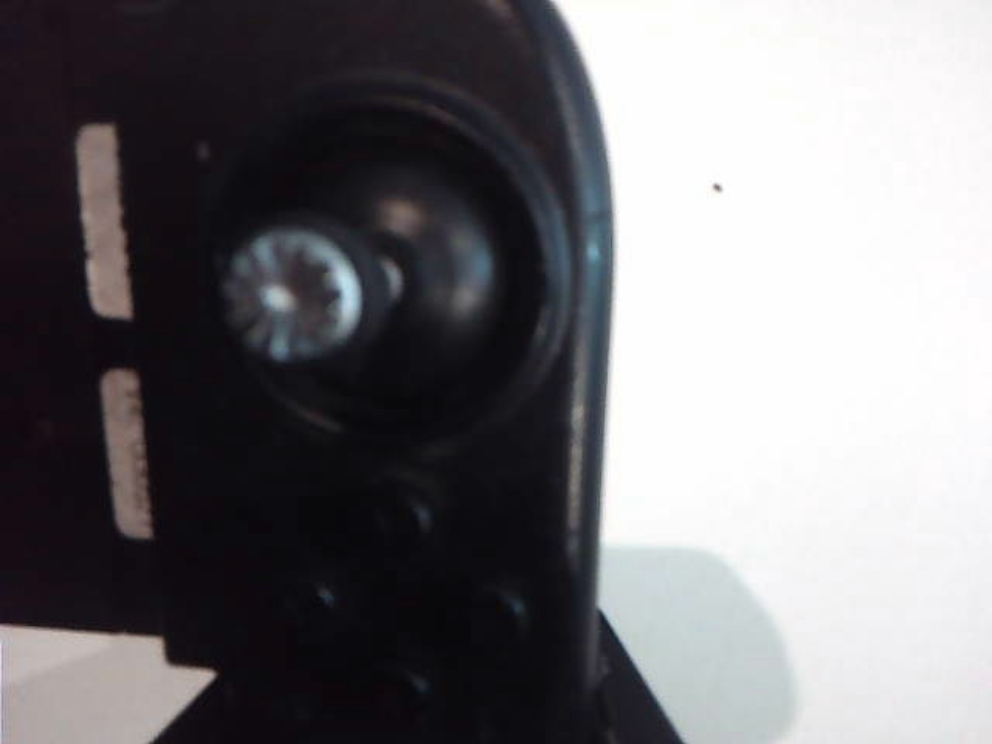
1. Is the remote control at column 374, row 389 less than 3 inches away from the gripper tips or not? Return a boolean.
True
